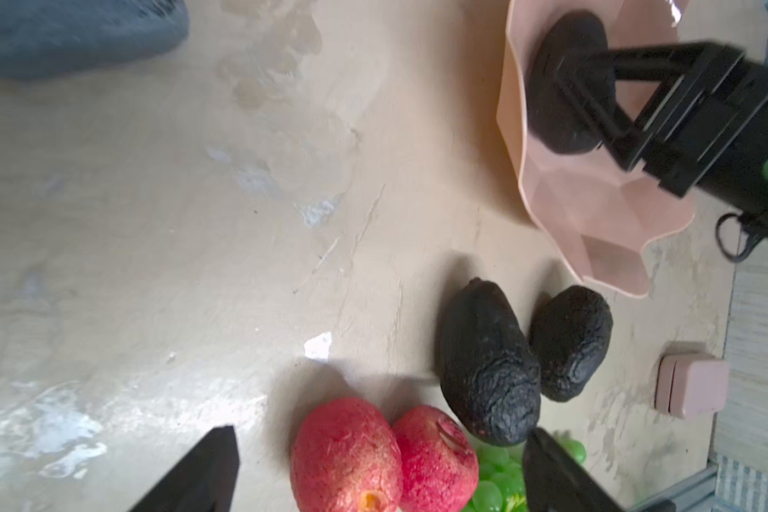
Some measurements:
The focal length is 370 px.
Q: If a reach ended at the dark bumpy avocado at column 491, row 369 instead of the red fruit at column 345, row 449, which way must the arm go to fix it, right or left?
A: Left.
Q: If someone said the red fruit at column 345, row 449 is to the right of the dark bumpy avocado in this photo, would they be wrong?
A: Yes.
